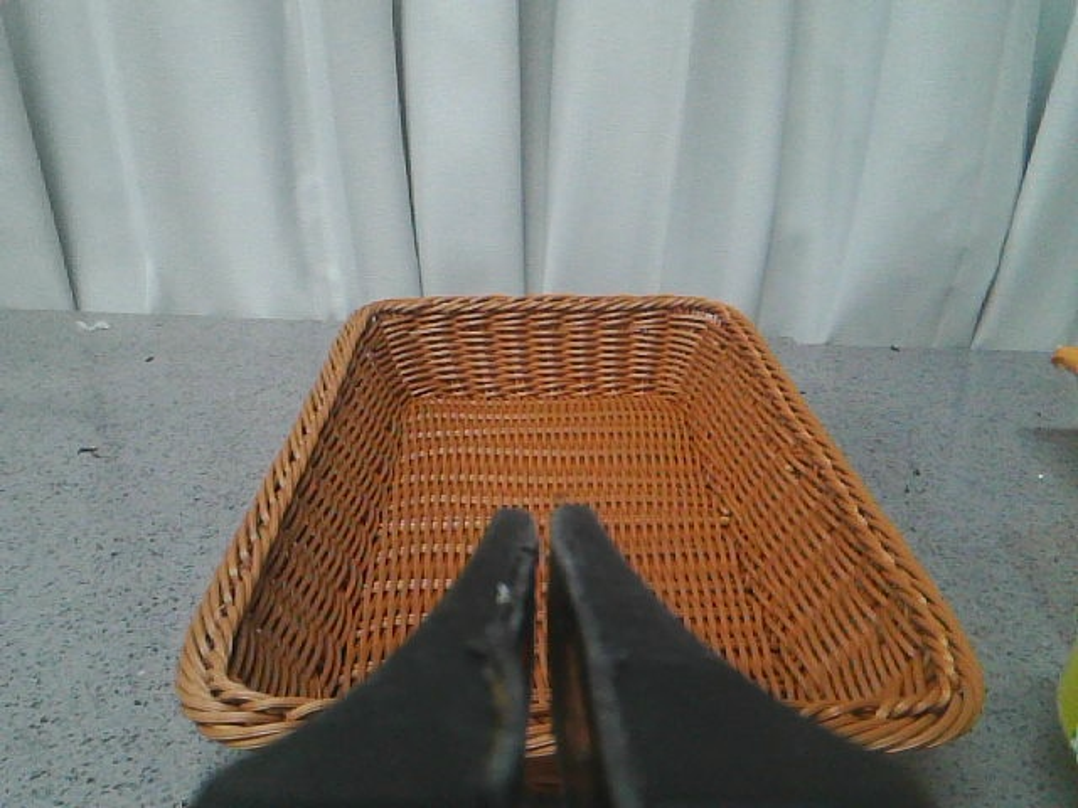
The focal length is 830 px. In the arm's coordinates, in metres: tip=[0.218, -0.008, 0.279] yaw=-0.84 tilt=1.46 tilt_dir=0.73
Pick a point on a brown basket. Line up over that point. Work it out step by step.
Brown basket: at (649, 411)
Where the gripper would land: below the picture
Gap right in the picture: about 0.080 m
Gap up in the picture: about 0.347 m
Picture right, in the arm's axes = (cos(yaw), sin(yaw)) = (cos(-0.84), sin(-0.84)) = (0.667, -0.745)
Picture up, in the arm's axes = (-sin(yaw), cos(yaw)) = (0.745, 0.667)
Move = gap right * picture right + gap up * picture up = 0.080 * (0.667, -0.745) + 0.347 * (0.745, 0.667) = (0.312, 0.172) m
Goal = tip + move = (0.218, -0.008) + (0.312, 0.172) = (0.530, 0.164) m
Length of the move = sqrt(0.312^2 + 0.172^2) = 0.356 m
Lined up to begin with (within 0.02 m)? 0.356 >= 0.02, so no
